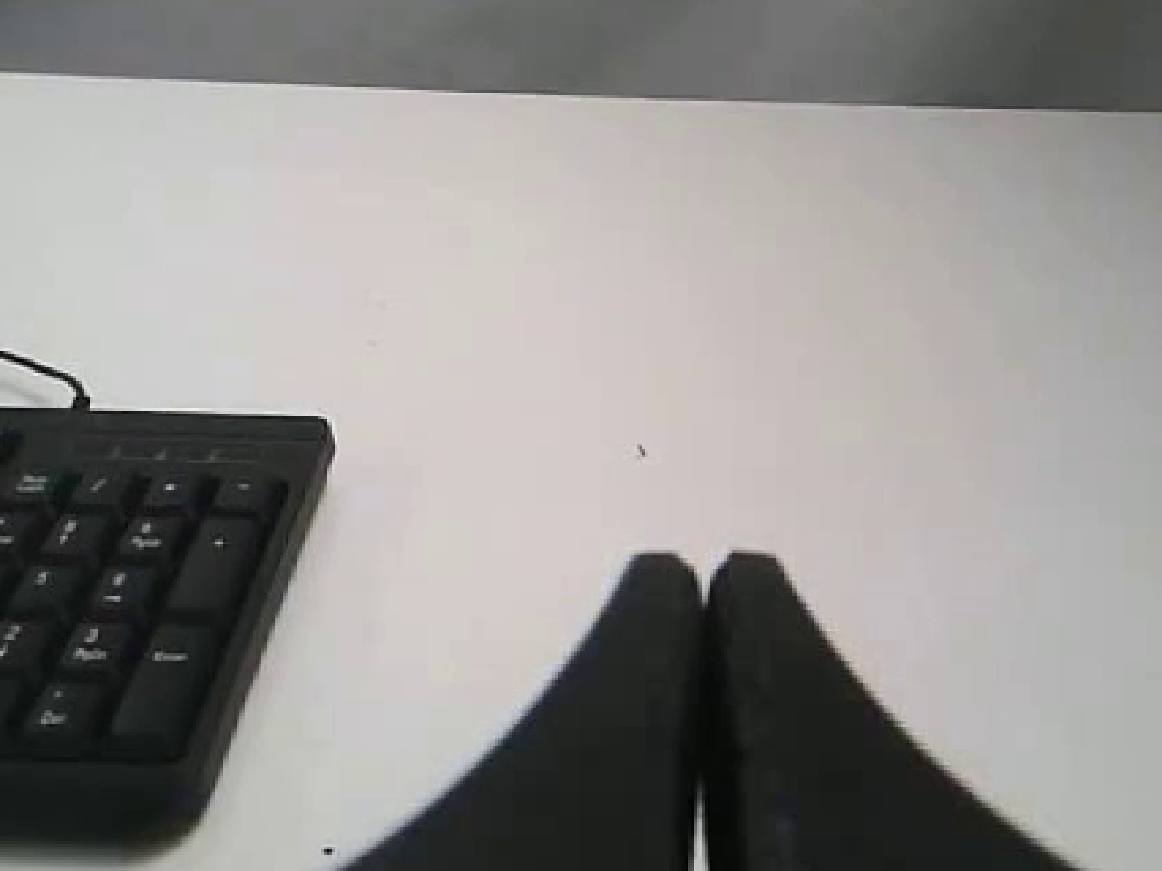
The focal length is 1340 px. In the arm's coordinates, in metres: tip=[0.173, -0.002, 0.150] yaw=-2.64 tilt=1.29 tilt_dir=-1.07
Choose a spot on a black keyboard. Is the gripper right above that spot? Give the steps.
Black keyboard: at (50, 583)
Spot straight below the gripper: below the image
Offset right in the image: about -0.155 m
Offset up in the image: about 0.162 m
Image right, in the arm's axes = (cos(yaw), sin(yaw)) = (cos(-2.64), sin(-2.64)) = (-0.877, -0.481)
Image up, in the arm's axes = (-sin(yaw), cos(yaw)) = (0.481, -0.877)
Move = offset right * image right + offset up * image up = -0.155 * (-0.877, -0.481) + 0.162 * (0.481, -0.877) = (0.214, -0.068) m
New position = tip + move = (0.173, -0.002) + (0.214, -0.068) = (0.387, -0.070) m
Distance to move = sqrt(0.214^2 + (-0.068)^2) = 0.225 m
Lined up (within 0.02 m)? 0.225 >= 0.02, so no
